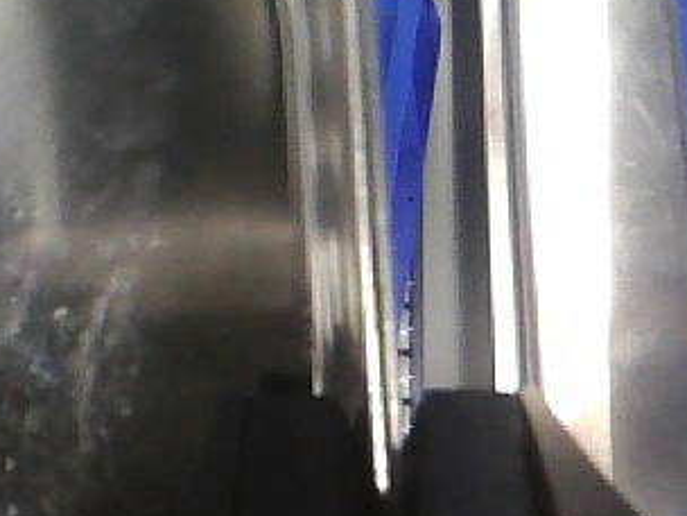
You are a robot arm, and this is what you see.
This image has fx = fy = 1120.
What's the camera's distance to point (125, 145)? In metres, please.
Around 0.183 metres.
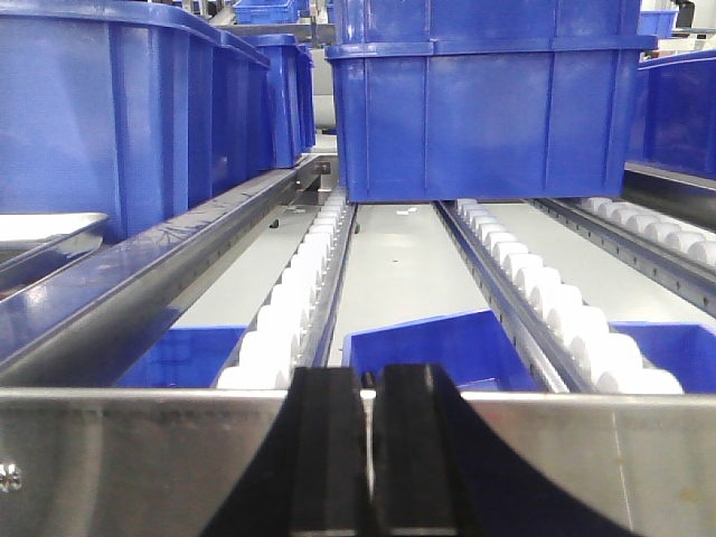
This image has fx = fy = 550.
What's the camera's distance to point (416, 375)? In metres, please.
Around 0.106 metres.
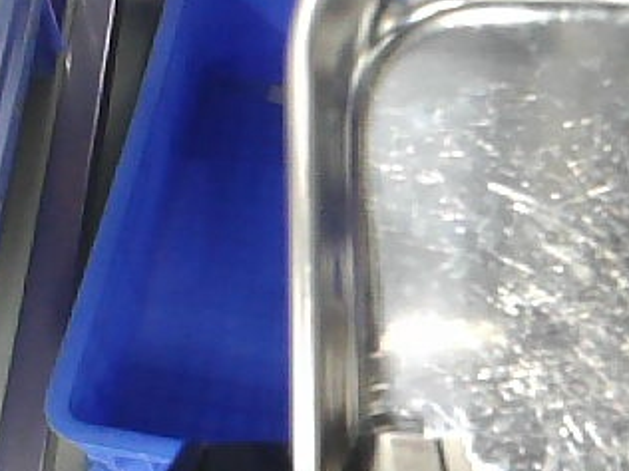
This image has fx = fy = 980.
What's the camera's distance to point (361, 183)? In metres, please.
Around 0.163 metres.
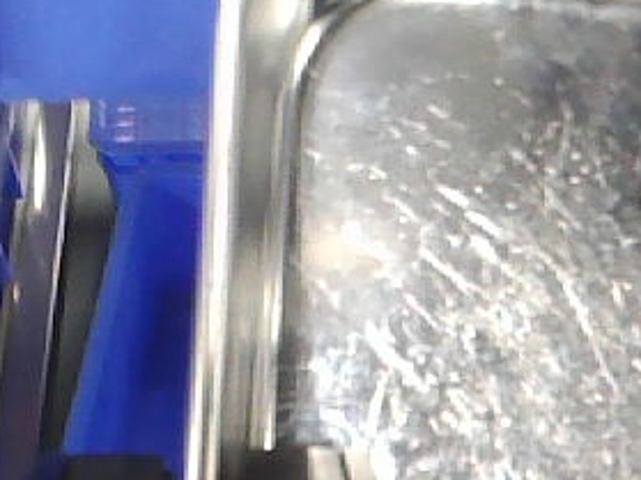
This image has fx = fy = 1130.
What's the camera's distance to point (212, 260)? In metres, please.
Around 0.133 metres.
